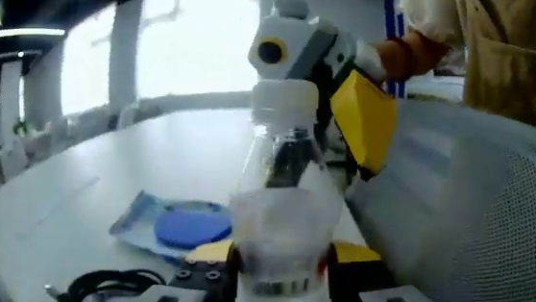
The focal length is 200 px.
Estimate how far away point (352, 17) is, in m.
1.99
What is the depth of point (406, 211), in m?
0.21
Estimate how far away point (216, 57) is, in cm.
215.3
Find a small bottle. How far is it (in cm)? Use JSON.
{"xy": [286, 202], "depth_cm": 8.2}
